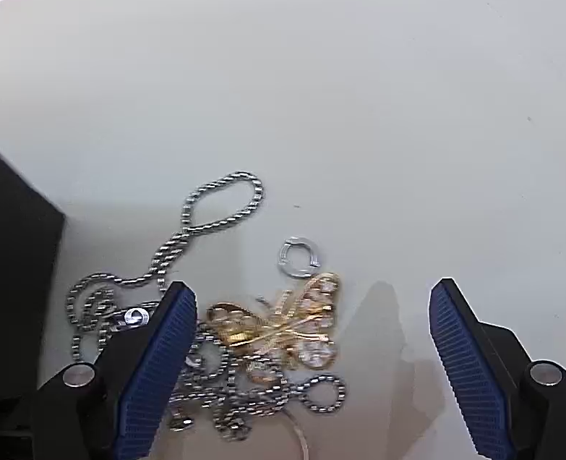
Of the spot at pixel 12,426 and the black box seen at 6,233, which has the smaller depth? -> the spot at pixel 12,426
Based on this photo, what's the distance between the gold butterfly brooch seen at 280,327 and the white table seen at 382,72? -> roughly 10.4 centimetres
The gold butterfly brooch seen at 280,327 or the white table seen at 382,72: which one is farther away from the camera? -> the white table
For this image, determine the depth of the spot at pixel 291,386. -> roughly 13.6 centimetres
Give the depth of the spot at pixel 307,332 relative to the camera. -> roughly 14.0 centimetres
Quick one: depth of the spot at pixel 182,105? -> roughly 15.5 centimetres
